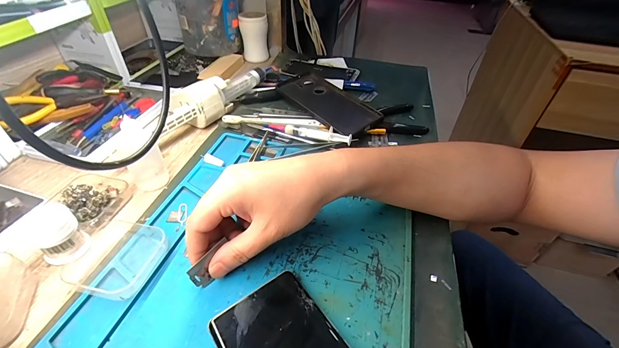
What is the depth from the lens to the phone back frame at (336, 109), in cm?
44.9
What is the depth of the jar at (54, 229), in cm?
25.3
